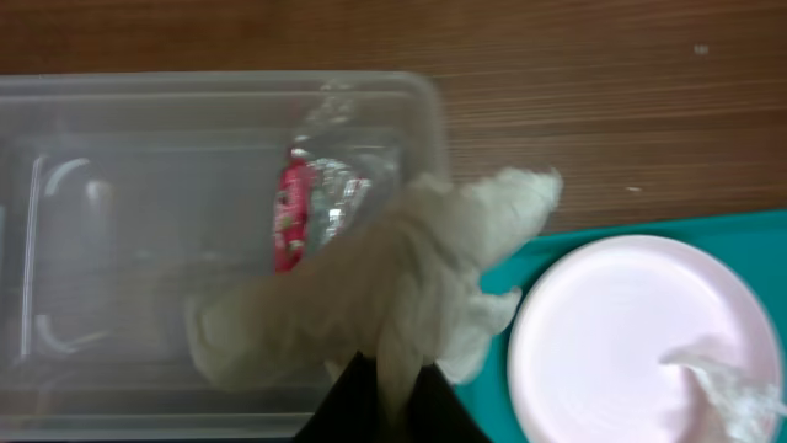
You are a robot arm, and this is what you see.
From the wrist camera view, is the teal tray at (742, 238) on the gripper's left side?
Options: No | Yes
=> No
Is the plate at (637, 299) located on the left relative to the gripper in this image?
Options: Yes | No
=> No
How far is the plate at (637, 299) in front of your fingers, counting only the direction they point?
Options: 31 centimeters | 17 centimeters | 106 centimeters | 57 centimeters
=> 17 centimeters
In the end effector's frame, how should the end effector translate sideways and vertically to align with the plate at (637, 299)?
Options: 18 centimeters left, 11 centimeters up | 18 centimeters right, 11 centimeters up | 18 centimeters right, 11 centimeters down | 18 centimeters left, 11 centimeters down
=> 18 centimeters right, 11 centimeters down
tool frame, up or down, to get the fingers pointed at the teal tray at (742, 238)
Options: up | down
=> down
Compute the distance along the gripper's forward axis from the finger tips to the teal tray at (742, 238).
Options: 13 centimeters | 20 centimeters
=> 20 centimeters
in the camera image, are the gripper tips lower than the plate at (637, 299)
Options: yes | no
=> yes
